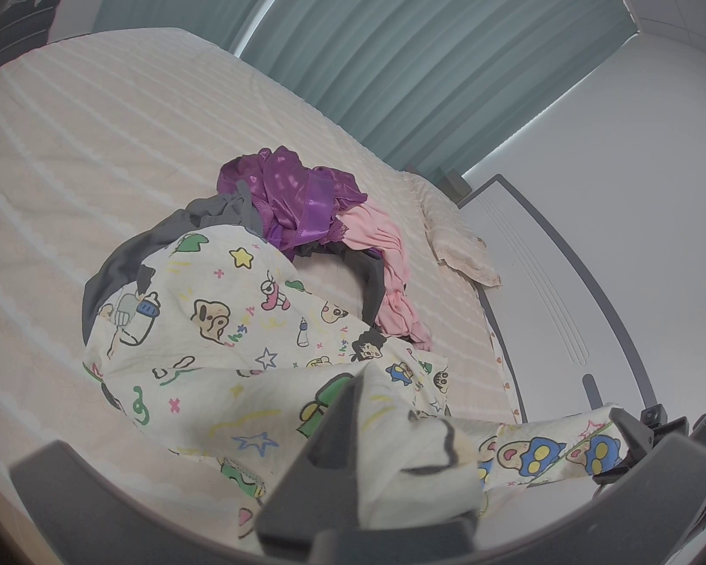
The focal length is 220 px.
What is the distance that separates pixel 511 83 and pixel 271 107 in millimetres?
1500

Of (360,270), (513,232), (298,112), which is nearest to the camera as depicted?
(360,270)

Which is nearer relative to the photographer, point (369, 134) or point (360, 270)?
point (360, 270)

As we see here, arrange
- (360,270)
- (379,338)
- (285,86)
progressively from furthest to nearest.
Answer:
(285,86) → (360,270) → (379,338)

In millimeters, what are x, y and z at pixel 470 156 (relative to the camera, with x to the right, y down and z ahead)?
(859, -917, 1345)

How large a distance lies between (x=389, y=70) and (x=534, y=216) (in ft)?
3.83

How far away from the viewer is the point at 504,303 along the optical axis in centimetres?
81.9

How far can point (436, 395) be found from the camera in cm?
31.6

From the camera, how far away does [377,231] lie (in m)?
0.39

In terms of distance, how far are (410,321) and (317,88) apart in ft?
4.80

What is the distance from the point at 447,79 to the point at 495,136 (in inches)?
21.24

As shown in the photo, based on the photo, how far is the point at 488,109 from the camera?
105.8cm

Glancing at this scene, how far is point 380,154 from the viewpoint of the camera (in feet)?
4.65

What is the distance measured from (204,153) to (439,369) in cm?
59.7

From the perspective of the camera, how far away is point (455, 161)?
1.41m

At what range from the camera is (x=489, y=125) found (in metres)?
1.15

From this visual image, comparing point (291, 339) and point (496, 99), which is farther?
point (496, 99)

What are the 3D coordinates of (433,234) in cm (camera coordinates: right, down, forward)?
(30.5, -17.9, 79.7)

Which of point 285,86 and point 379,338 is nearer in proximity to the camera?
point 379,338

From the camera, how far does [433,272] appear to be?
698 mm

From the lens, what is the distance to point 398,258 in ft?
1.32

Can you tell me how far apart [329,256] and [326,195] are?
0.14 metres

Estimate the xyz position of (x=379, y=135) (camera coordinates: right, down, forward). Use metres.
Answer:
(0.175, -0.993, 1.302)
